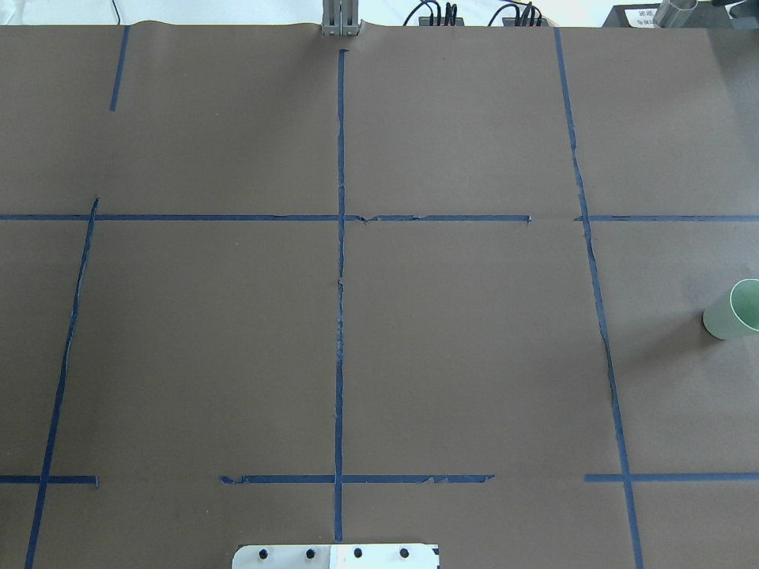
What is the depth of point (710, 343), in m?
0.83
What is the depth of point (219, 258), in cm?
87.2
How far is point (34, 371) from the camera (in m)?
0.80
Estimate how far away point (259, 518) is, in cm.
73.8
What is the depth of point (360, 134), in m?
0.95
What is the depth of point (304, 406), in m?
0.79
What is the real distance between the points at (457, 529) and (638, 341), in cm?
38.6
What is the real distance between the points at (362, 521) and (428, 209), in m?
0.48
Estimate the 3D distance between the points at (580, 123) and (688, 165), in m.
0.19
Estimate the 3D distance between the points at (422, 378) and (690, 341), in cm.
40.7
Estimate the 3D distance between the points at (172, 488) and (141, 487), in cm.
4.3
